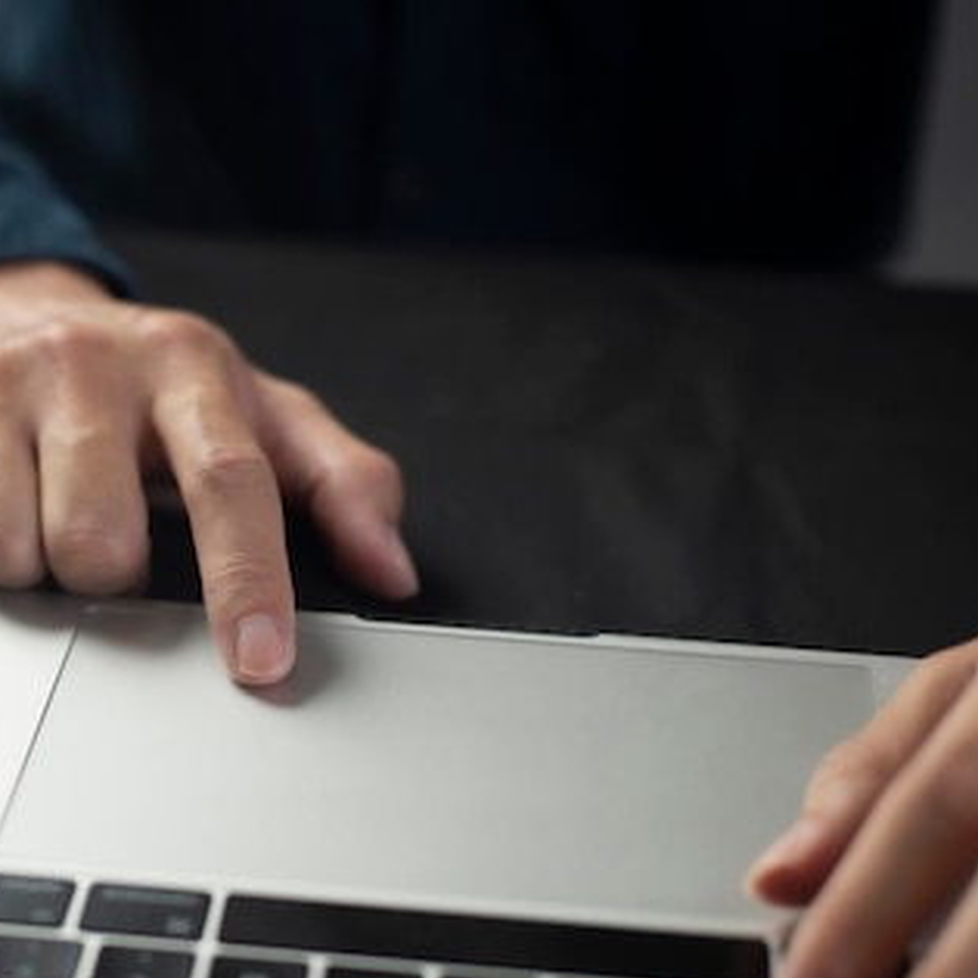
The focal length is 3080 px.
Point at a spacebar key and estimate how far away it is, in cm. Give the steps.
Position in the image: (495, 939)
Edge pixels: (228, 920), (768, 964)
Span in pixels = sqrt((768 - 228)^2 + (964 - 920)^2) = 542 px
Real span: about 9.3 cm
Depth = focal length * real span / span in pixels = 3080 * 9.3 / 542 = 52.8 cm
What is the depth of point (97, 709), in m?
0.588
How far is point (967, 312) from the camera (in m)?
0.775
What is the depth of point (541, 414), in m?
0.726
